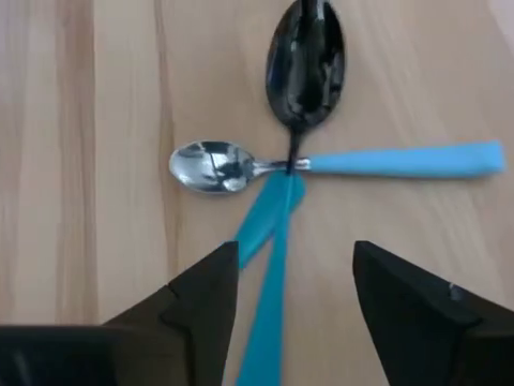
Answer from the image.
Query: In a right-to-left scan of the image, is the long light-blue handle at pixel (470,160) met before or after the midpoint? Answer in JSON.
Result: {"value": "before"}
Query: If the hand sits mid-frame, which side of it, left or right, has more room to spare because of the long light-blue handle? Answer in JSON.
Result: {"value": "left"}
